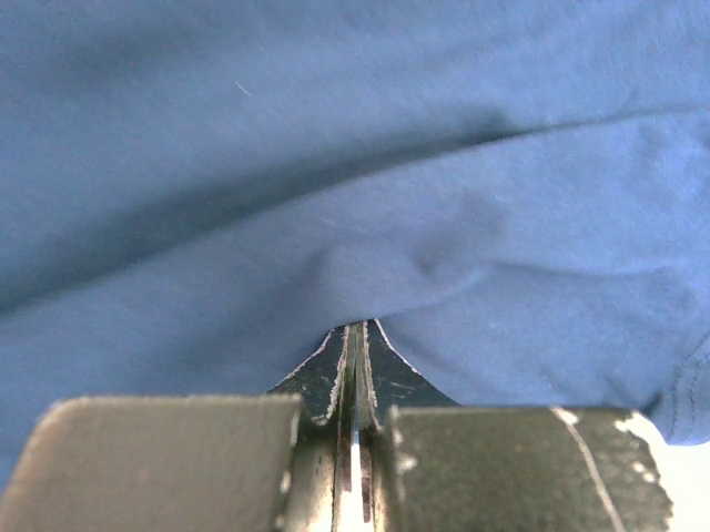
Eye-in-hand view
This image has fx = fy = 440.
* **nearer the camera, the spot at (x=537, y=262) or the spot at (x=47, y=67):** spot at (x=47, y=67)
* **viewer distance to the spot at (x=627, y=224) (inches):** 5.7
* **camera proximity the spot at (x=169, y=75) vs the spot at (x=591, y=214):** spot at (x=169, y=75)
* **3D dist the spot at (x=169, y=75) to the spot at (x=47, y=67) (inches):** 1.1
